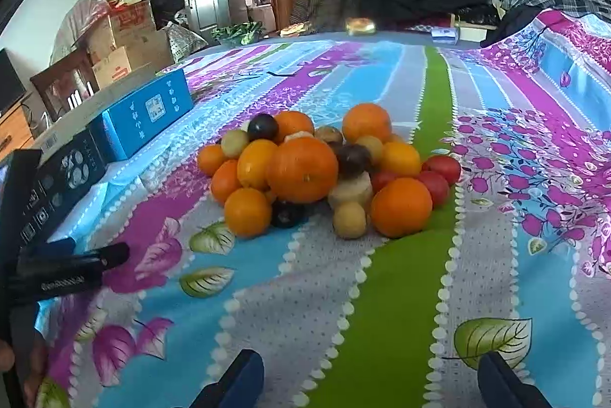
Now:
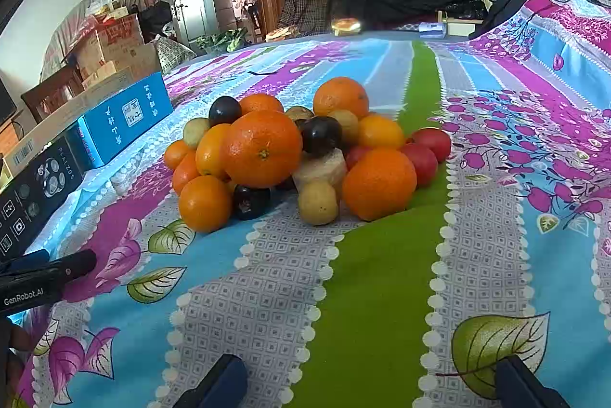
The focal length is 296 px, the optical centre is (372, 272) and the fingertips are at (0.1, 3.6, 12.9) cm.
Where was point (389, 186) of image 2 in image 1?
[410, 211]
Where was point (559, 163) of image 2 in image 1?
[554, 189]
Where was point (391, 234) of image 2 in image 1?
[410, 251]
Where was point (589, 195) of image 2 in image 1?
[576, 221]
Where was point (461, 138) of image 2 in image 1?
[469, 162]
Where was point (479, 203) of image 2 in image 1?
[481, 228]
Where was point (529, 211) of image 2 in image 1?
[522, 235]
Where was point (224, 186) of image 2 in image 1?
[264, 197]
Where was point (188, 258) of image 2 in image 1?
[235, 260]
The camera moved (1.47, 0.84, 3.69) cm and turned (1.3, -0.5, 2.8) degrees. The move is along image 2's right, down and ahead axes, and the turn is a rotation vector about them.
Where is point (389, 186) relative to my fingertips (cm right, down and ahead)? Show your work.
Match in image 1: (410, 211)
Lens distortion: small
Without the rotation = (410, 211) rotated by (-1.3, 0.5, -2.8) degrees = (410, 216)
Shift in y = 216 - 186 = 30 px
Pixels from centre = 216 - 272 = -56 px
Depth = (focal length * move down - pixels from centre * move ahead) / shift = (296 * 0.84 - (-56) * 3.69) / 30 = (248.64 - (-206.64)) / 30 = 455.28 / 30 = 15.2 cm
Right of the camera: about 0.9 cm
Down from the camera: about -4.6 cm
Offset = (right, down, depth) - fingertips = (0.9, -4.6, 15.2) - (0.1, 3.6, 12.9) = (0.8, -8.2, 2.3) cm
Between the fingers? no
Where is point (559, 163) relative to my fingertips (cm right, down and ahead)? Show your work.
Match in image 1: (554, 189)
Lens distortion: too large to triangulate
Depth by eye: about 19.3 cm
Right of the camera: about 15.2 cm
Down from the camera: about -8.8 cm
Offset = (right, down, depth) - fingertips = (15.2, -8.8, 19.3) - (0.1, 3.6, 12.9) = (15.1, -12.4, 6.4) cm
Between the fingers? no
